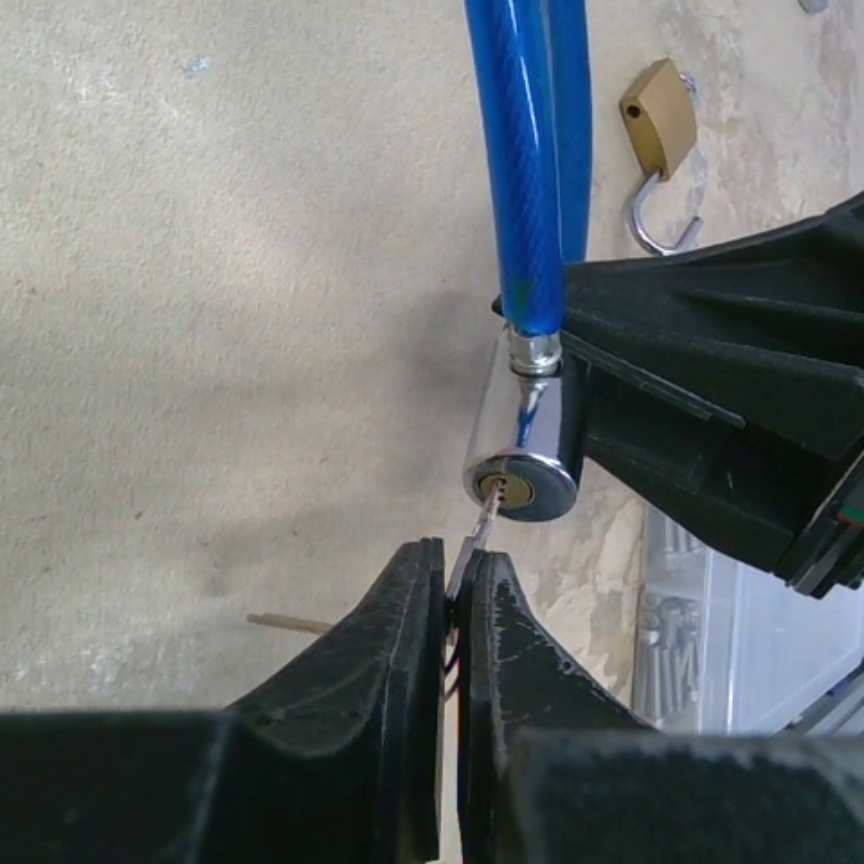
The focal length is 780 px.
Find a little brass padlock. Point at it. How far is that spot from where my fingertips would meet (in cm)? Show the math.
Where the fingertips would meet: pixel (458, 566), depth ≈ 14.8 cm
Little brass padlock: pixel (654, 103), depth ≈ 29.6 cm
Ahead = object depth - fingertip depth = 29.6 - 14.8 = 14.8 cm
Right of the fingertips ≈ 6.7 cm
Down from the fingertips ≈ -15.3 cm
Distance = √(ahead² + right² + down²) = √(14.8² + 6.7² + (-15.3)²) = 22.3 cm
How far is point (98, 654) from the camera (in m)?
0.156
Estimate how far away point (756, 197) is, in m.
0.407
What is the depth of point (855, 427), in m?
0.151
